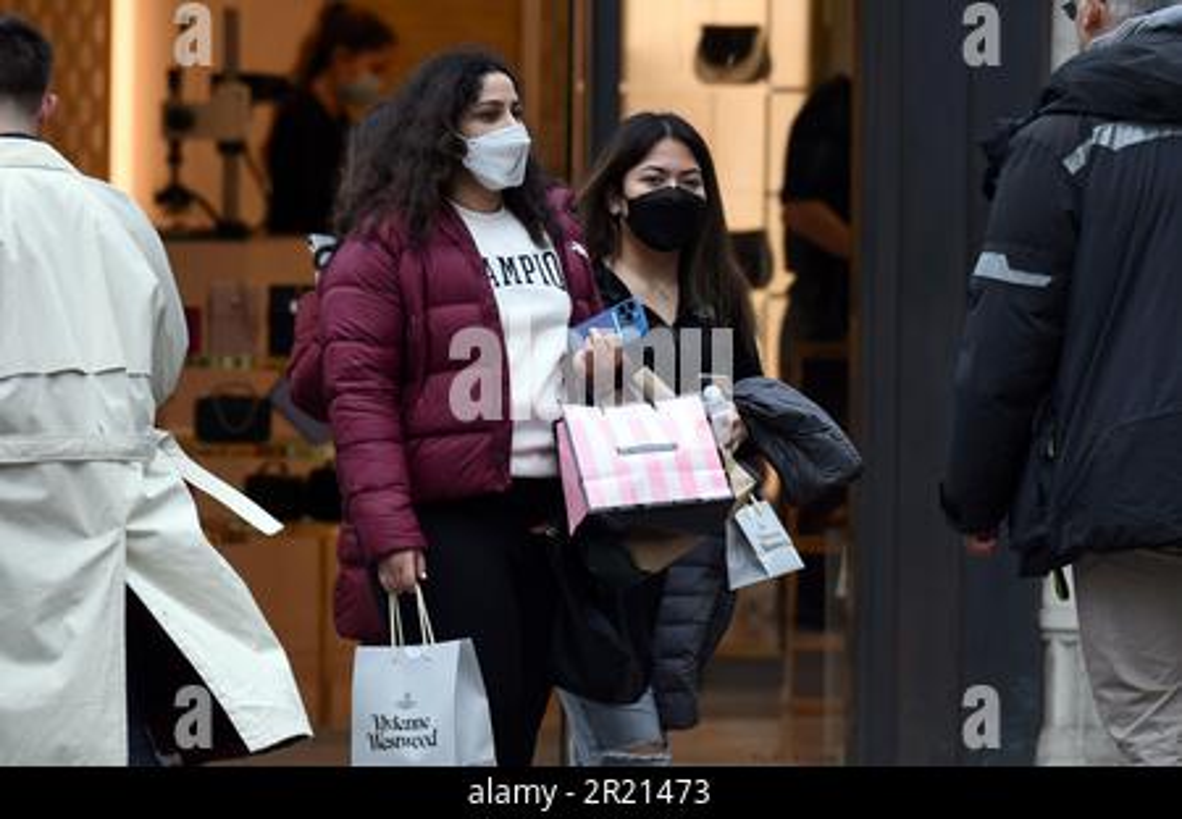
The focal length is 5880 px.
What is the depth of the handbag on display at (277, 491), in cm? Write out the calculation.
Edges: (241, 488), (305, 488)
Actual size: about 21.0 cm
Size in the image = 305 - 241 = 64 px
Depth = focal length * actual size / size in the image = 5880 * 21.0 / 64 = 1929.4 cm
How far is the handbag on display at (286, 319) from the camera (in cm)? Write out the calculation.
Edges: (289, 284), (284, 357)
Actual size: about 24.2 cm
Size in the image = sqrt((289 - 284)^2 + (357 - 284)^2) = 73 px
Depth = focal length * actual size / size in the image = 5880 * 24.2 / 73 = 1949.3 cm
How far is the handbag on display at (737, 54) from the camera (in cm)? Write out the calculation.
Edges: (694, 54), (770, 55)
Actual size: about 24.3 cm
Size in the image = sqrt((770 - 694)^2 + (55 - 54)^2) = 76 px
Depth = focal length * actual size / size in the image = 5880 * 24.3 / 76 = 1880.1 cm
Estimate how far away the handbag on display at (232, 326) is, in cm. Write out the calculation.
Edges: (232, 282), (232, 360)
Actual size: about 25.7 cm
Size in the image = 360 - 282 = 78 px
Depth = focal length * actual size / size in the image = 5880 * 25.7 / 78 = 1937.4 cm
